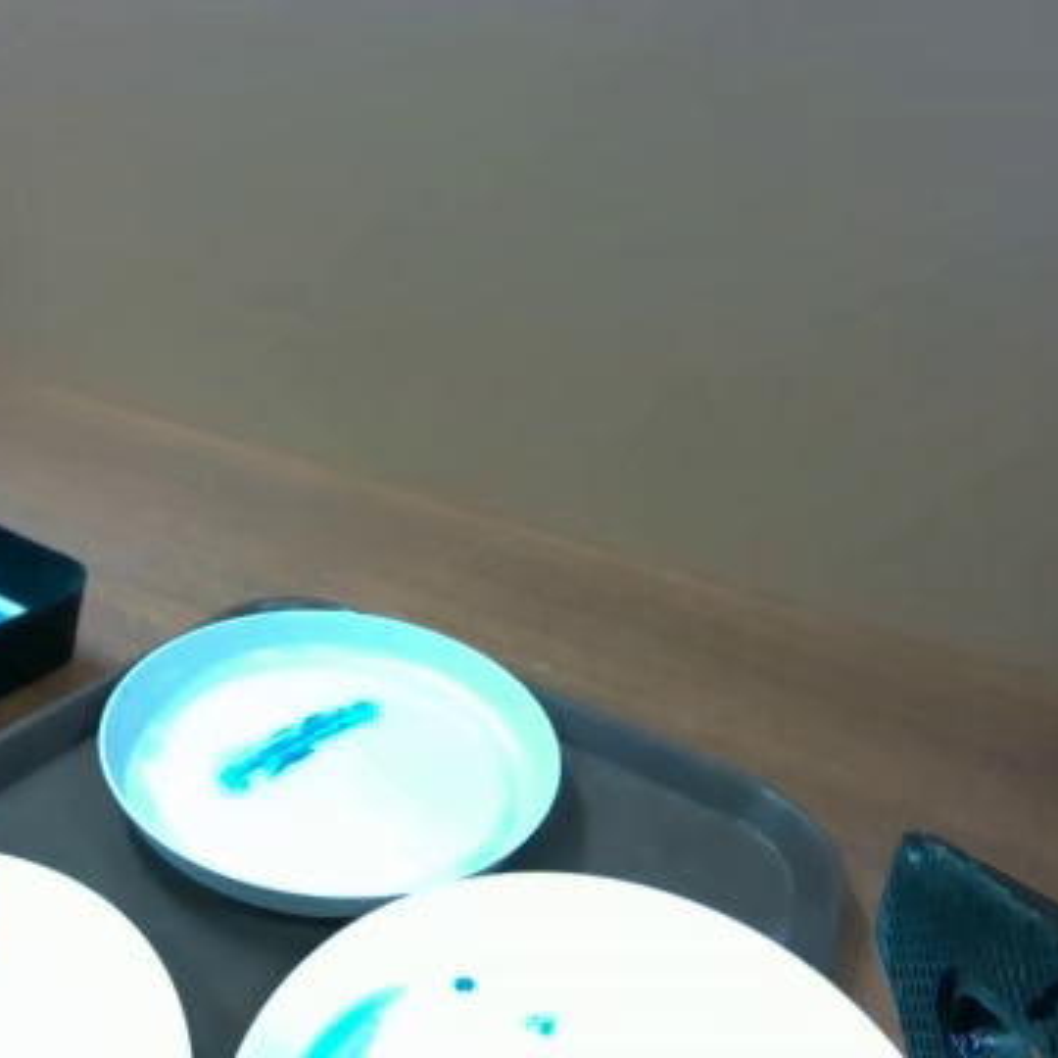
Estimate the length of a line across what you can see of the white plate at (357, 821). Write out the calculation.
True span ≈ 18.1 cm
Edges: (104, 764), (559, 764)
Span in pixels = 559 - 104 = 455 px
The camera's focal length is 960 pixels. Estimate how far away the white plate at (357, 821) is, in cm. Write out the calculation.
Depth = focal length × true span / span in pixels = 960 × 18.1 / 455 = 38.2 cm
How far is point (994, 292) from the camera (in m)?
0.504
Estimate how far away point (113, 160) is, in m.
0.709
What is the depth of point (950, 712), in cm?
50.4
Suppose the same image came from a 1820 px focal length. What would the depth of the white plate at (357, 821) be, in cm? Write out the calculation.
Depth = focal length × true span / span in pixels = 1820 × 18.1 / 455 = 72.4 cm
